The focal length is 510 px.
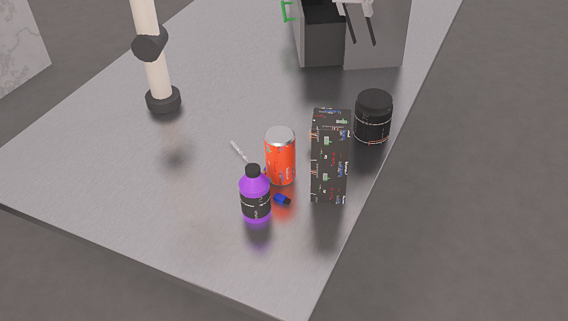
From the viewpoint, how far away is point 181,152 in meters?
1.21

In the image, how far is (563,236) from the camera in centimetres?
178.5

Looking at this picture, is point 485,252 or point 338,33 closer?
point 338,33

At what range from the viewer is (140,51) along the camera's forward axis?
1202mm

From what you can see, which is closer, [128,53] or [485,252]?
[128,53]

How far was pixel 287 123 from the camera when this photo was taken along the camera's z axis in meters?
1.28

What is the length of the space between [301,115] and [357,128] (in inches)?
6.80

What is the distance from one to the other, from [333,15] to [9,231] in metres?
1.40

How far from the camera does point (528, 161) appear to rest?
6.787ft

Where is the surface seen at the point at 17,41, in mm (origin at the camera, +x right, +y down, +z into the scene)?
(-1303, -582, 2493)

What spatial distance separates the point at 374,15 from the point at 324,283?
0.75 meters

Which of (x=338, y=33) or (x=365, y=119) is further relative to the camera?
(x=338, y=33)

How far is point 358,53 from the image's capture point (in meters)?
1.41

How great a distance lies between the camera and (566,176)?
2.00 m

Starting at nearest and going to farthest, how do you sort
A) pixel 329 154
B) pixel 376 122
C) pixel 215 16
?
pixel 329 154
pixel 376 122
pixel 215 16

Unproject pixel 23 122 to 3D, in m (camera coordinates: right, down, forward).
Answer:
(-1.206, -0.175, 2.353)

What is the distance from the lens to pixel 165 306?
162.4cm

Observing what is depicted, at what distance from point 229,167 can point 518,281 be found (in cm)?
108.1

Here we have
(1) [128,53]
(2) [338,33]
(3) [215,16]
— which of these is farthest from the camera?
(3) [215,16]

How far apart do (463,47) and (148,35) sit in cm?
203.6

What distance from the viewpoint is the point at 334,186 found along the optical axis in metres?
1.04

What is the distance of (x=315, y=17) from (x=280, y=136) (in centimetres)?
74.9

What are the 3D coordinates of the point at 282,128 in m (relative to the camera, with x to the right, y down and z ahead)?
(-0.002, -0.067, 1.068)
